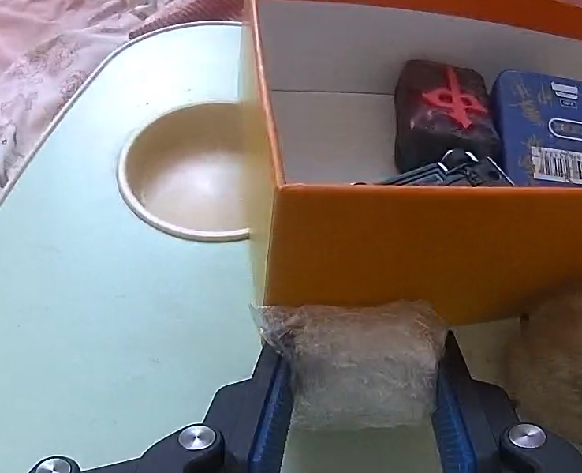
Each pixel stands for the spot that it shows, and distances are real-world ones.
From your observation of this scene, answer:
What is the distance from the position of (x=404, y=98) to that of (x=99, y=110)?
0.132 metres

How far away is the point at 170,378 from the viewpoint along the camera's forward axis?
128mm

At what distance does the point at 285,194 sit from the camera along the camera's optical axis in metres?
0.085

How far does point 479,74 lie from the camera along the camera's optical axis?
0.194 meters

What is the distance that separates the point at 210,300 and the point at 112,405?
0.044 meters

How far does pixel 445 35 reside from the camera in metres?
0.189

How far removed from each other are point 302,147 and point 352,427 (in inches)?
4.47

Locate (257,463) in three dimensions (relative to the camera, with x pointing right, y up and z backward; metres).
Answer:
(-0.006, -0.038, -0.074)

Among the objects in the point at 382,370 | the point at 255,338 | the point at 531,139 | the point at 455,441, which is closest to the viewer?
the point at 455,441

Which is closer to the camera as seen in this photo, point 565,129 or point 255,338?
point 255,338

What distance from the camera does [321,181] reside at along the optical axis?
17.9cm

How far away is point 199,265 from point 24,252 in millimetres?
63

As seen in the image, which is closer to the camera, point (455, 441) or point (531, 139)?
point (455, 441)

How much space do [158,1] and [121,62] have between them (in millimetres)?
338

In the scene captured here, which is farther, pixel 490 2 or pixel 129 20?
pixel 129 20

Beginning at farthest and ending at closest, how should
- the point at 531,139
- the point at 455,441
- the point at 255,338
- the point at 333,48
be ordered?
the point at 333,48 > the point at 531,139 > the point at 255,338 > the point at 455,441

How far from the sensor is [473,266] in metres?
0.109

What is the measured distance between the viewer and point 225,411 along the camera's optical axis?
0.286 feet

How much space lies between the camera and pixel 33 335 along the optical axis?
0.131m

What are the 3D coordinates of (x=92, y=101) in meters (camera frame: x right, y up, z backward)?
(-0.092, 0.060, -0.202)

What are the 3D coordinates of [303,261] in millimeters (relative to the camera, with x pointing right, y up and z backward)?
(3, -5, -101)

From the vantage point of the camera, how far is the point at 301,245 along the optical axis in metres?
0.097
